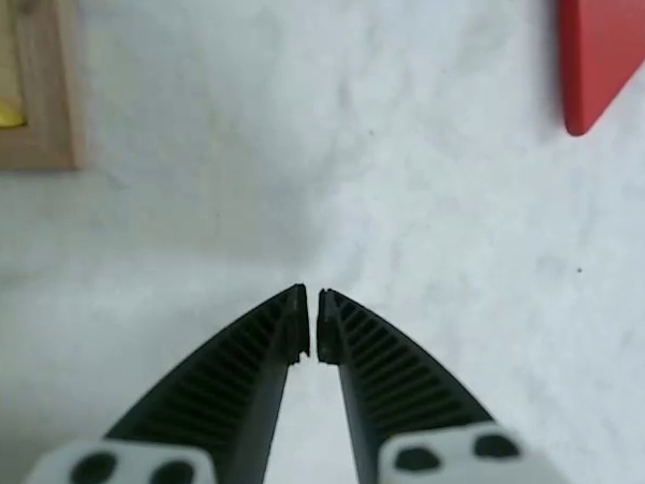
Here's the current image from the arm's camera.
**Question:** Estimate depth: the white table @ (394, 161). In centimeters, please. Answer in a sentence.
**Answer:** The camera is 13.3 centimeters from the white table @ (394, 161).

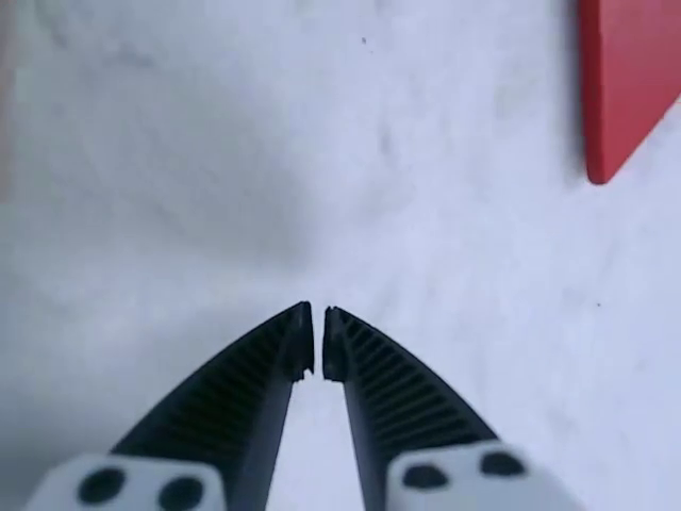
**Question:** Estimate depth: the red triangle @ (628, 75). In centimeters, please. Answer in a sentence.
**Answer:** The camera is 12.6 centimeters from the red triangle @ (628, 75).

